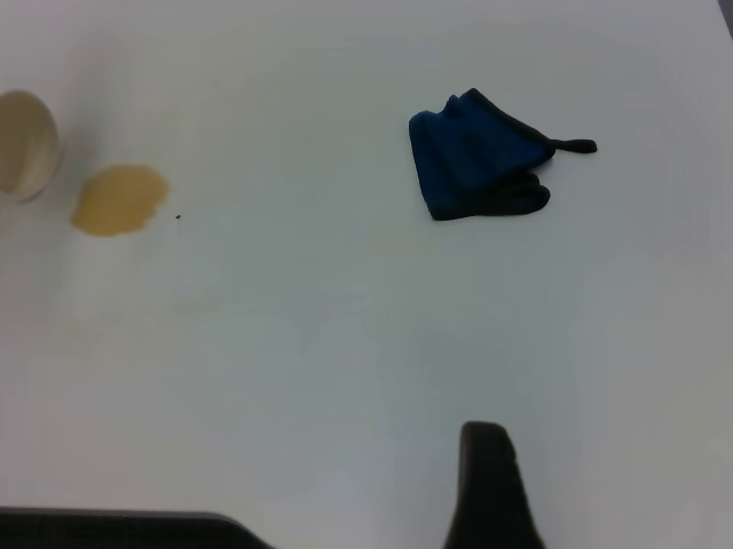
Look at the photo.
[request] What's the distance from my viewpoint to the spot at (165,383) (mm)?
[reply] approximately 513 millimetres
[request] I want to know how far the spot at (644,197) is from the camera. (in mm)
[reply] approximately 588 millimetres
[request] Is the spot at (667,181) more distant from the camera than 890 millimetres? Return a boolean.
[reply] false
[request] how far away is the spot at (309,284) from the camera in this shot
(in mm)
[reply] approximately 556 millimetres
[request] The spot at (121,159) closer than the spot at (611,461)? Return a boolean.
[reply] false
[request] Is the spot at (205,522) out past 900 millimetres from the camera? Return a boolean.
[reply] false
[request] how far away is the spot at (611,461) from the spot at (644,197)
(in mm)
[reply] approximately 236 millimetres
